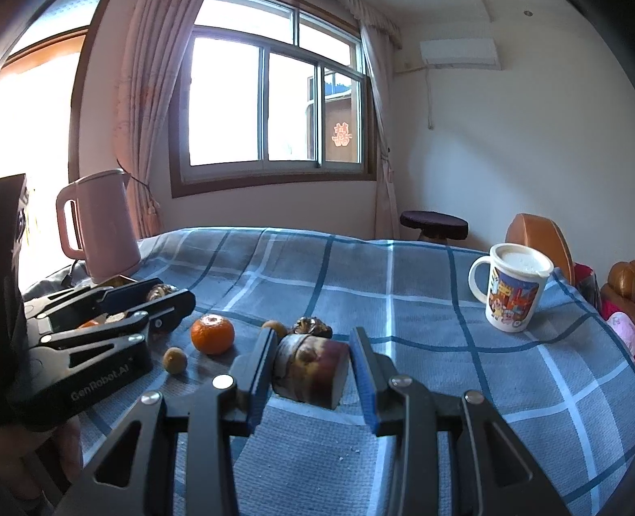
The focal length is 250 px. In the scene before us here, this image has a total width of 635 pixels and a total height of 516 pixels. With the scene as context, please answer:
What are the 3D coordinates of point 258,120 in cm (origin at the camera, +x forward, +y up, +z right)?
(142.2, 90.9, -38.1)

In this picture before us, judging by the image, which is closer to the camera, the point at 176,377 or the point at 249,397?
the point at 249,397

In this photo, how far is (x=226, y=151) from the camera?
134.2 centimetres

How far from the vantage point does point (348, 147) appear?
2.194 meters

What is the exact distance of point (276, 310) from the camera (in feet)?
1.033

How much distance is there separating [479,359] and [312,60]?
2138 millimetres

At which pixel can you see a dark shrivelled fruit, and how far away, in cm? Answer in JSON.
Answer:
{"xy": [312, 327], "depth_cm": 24.7}

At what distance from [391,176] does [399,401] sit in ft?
8.264

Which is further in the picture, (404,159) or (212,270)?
(404,159)

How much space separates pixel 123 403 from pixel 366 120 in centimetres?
255.2

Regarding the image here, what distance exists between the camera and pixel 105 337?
0.085 m

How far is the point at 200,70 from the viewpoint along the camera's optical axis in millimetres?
1020

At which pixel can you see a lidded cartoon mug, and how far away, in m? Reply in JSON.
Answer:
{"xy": [510, 291], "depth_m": 0.234}

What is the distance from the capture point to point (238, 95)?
127.1cm

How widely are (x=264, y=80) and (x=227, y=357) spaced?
1.695 m

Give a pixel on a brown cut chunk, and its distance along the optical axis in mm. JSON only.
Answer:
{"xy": [309, 368], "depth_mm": 98}

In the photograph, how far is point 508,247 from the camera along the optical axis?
10.92 inches

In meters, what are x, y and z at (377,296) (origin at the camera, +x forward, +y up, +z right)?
(0.348, -0.054, 0.086)

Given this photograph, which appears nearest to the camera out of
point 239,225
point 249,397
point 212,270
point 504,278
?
point 249,397

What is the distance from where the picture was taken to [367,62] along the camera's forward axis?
1783mm
